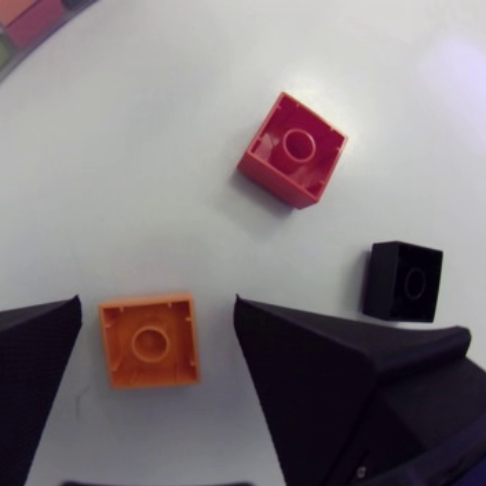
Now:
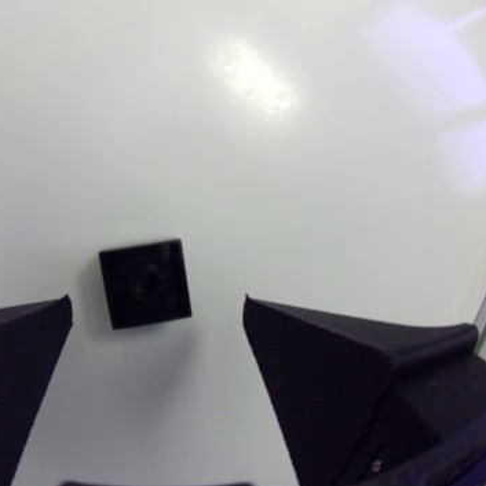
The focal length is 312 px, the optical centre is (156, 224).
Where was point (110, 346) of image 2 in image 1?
hidden
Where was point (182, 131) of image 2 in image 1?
[417, 155]
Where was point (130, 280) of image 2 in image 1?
[418, 281]
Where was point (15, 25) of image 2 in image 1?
[256, 19]
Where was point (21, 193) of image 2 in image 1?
hidden
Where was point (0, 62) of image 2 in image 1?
[252, 52]
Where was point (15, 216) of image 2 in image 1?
[294, 219]
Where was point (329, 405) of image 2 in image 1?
on the gripper
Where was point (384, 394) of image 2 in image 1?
on the gripper
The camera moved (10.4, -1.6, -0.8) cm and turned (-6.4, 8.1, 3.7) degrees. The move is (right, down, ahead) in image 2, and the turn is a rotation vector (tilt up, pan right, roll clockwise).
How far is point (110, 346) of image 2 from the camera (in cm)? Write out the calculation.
Match in image 1: hidden, so can't triangulate
Depth by eye: about 13.8 cm
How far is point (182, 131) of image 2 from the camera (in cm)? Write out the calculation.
Match in image 1: (417, 155)
Lens distortion: too large to triangulate
Depth by eye: about 13.9 cm
